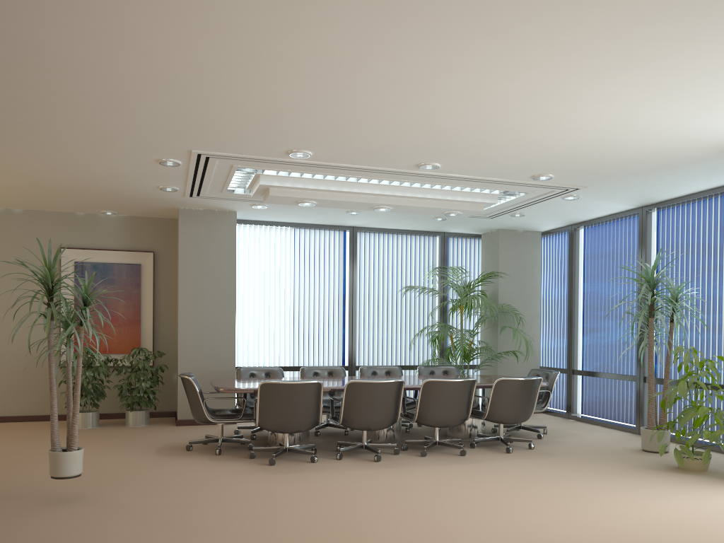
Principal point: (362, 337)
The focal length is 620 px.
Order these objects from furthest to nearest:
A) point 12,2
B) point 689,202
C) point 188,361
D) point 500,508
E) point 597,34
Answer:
point 188,361, point 689,202, point 500,508, point 597,34, point 12,2

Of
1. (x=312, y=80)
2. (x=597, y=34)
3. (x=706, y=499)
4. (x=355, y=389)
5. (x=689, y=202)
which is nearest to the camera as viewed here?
(x=597, y=34)

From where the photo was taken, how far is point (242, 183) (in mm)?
7272

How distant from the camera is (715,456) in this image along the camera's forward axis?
22.7 ft

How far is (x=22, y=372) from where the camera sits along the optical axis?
8.94m

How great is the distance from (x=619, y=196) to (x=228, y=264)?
17.3 feet

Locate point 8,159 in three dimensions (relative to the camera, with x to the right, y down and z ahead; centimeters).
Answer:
(-355, -179, 626)

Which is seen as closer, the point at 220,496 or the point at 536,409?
the point at 220,496

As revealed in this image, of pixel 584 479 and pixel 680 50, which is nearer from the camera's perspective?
pixel 680 50

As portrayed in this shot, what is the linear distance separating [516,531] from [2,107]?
4925 millimetres

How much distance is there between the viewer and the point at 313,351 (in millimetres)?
10092

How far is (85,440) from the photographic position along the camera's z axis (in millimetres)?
7538

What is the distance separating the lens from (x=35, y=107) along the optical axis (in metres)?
4.77

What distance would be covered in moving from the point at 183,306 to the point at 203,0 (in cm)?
590

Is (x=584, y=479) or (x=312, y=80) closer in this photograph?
(x=312, y=80)

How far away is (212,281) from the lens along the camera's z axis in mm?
8809

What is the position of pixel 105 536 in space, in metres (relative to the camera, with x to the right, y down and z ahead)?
(-1.67, 1.29, 4.07)

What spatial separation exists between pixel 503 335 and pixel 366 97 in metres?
6.38

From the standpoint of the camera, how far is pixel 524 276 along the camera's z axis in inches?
407

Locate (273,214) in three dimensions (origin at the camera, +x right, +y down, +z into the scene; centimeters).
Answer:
(-129, -180, 912)

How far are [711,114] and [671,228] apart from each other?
11.5 feet

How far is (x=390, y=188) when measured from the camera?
7256mm

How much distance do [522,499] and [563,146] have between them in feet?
10.3
